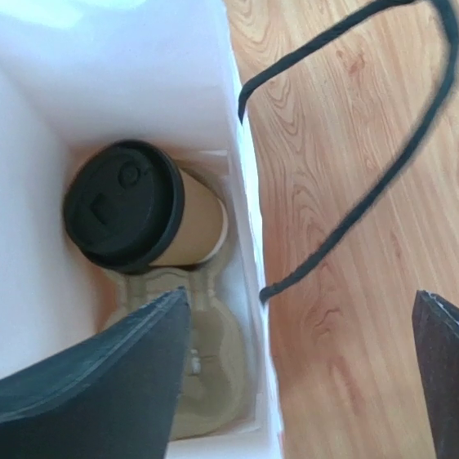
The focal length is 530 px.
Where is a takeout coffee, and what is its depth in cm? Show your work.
Location: (143, 215)
Endpoints: (102, 267), (181, 170)
Apparent size = √((181 - 102)² + (267 - 170)²) = 125 px
True size ≈ 8.2 cm
Depth = focal length × true size / apparent size = 530 × 8.2 / 125 = 34.8 cm
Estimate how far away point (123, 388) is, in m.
0.099
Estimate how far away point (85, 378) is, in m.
0.086
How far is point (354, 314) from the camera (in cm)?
46.0
